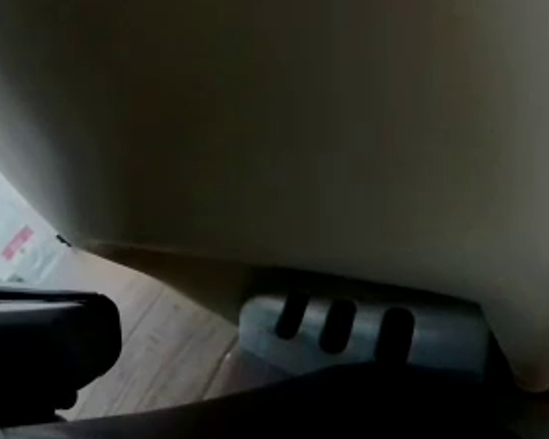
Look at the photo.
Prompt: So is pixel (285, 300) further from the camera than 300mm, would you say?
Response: No

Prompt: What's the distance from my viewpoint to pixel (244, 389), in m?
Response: 0.191

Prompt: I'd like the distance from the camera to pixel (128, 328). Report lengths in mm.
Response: 383

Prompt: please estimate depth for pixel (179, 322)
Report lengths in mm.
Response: 313

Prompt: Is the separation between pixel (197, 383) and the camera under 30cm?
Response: Yes

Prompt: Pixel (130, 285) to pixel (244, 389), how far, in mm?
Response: 385

